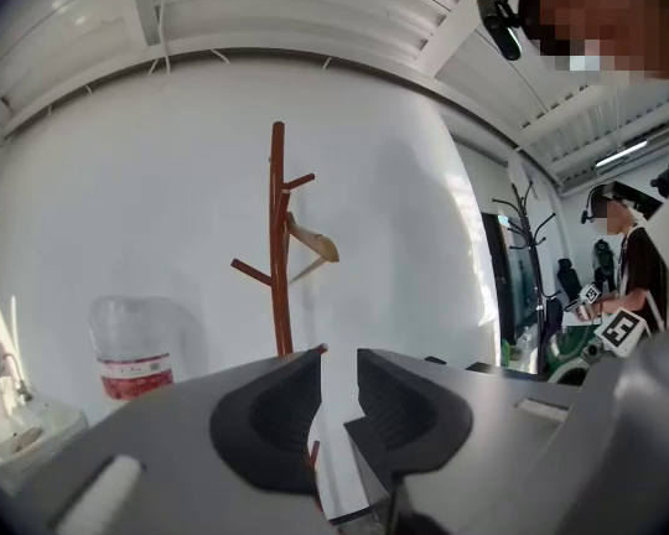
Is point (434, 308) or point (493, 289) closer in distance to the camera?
point (434, 308)

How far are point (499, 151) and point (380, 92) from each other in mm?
1890

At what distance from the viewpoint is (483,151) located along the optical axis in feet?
5.304

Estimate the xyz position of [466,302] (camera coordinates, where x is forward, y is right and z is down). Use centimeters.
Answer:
(87.8, 71.1, 19.6)

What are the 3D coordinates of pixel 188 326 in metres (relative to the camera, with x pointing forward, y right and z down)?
(0.514, -0.477, 0.196)

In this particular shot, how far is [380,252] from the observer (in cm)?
75.9

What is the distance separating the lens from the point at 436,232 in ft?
2.881

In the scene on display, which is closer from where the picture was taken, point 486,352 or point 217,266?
point 217,266

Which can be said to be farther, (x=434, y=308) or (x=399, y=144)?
(x=399, y=144)

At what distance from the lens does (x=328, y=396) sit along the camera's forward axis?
23.96 inches

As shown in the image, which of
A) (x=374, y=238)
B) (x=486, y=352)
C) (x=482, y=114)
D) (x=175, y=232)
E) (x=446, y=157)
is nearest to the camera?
(x=175, y=232)

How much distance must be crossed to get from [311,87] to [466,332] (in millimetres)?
1628

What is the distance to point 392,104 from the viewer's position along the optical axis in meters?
0.980

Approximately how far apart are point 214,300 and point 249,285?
0.126 m

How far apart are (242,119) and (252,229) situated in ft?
1.844

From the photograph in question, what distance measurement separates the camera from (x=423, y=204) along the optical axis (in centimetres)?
88.0

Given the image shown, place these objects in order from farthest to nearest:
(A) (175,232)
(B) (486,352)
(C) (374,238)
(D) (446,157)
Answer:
(D) (446,157), (B) (486,352), (C) (374,238), (A) (175,232)

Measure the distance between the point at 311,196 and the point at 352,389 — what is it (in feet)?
2.509

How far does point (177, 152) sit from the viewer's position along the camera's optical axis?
565 millimetres

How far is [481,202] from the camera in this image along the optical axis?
1410 mm

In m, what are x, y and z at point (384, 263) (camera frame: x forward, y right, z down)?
(0.755, 0.207, -0.017)

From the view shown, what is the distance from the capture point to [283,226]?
0.365 m

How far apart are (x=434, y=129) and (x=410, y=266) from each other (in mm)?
1109
